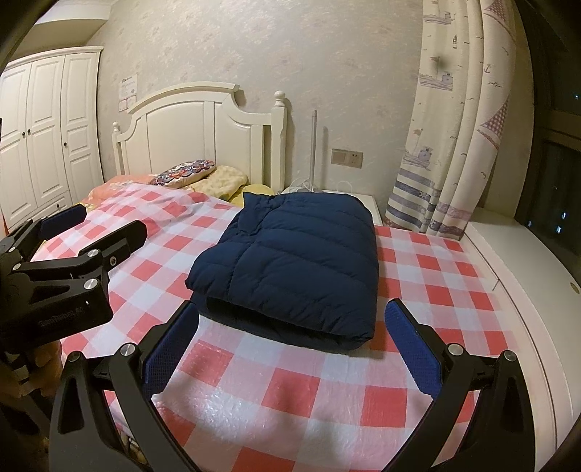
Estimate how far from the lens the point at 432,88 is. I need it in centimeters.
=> Roughly 69.2 centimeters from the viewpoint.
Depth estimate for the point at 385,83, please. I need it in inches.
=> Its depth is about 37.4 inches.
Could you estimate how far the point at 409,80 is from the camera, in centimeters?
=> I'd estimate 90.4 centimeters.
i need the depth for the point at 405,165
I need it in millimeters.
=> 925 millimeters from the camera.
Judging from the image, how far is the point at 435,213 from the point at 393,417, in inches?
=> Close to 25.6 inches.
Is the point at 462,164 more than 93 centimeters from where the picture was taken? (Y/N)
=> N
